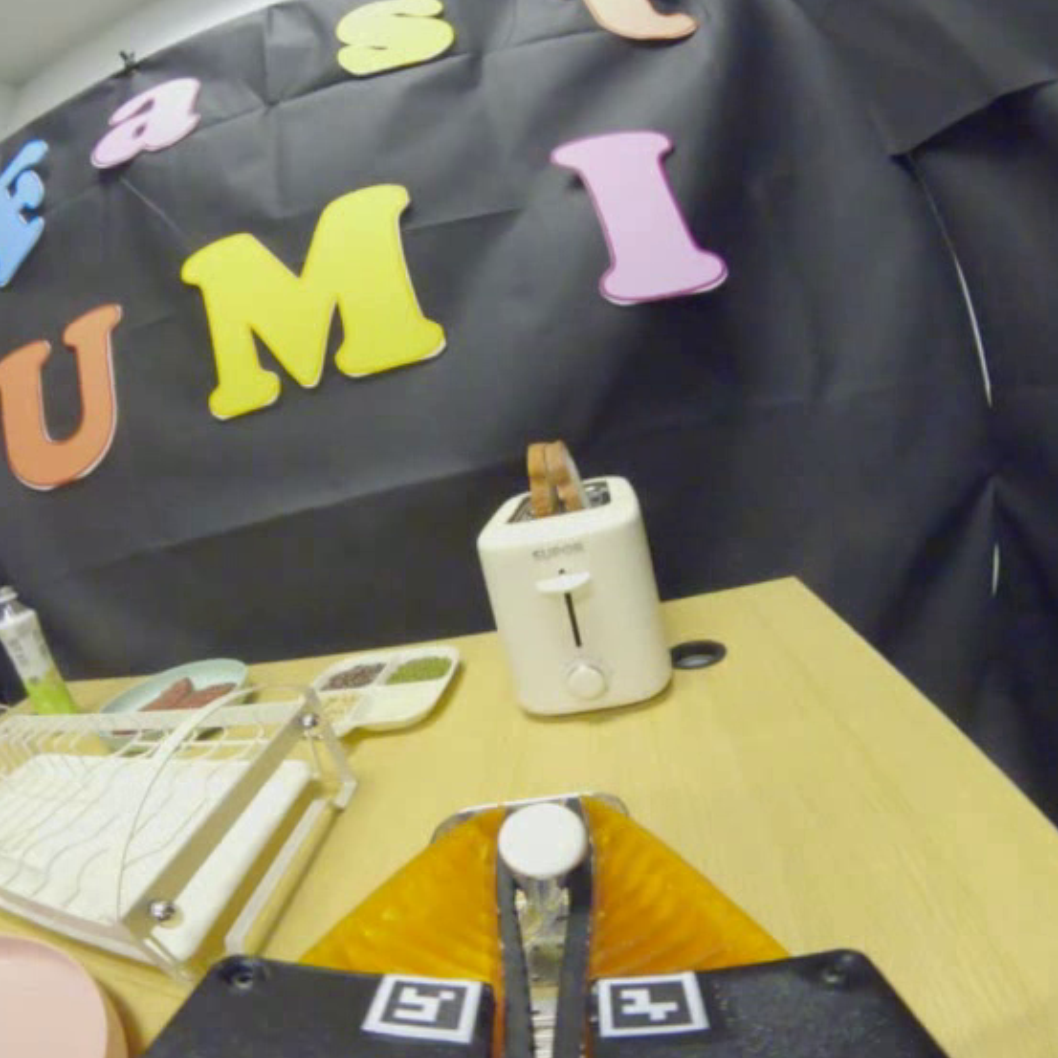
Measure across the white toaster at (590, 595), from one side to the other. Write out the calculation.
Physical size ≈ 11.2 cm
Edge pixels: (494, 617), (655, 581)
Apparent size = √((655 - 494)² + (617 - 581)²) = 165 px
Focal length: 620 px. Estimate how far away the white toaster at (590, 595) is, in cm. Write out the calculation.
Depth = focal length × physical size / apparent size = 620 × 11.2 / 165 = 42.1 cm
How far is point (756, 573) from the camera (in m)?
0.742
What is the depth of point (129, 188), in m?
0.597
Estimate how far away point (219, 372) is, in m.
0.691
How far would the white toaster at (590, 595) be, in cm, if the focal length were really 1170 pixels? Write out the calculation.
Depth = focal length × physical size / apparent size = 1170 × 11.2 / 165 = 79.4 cm
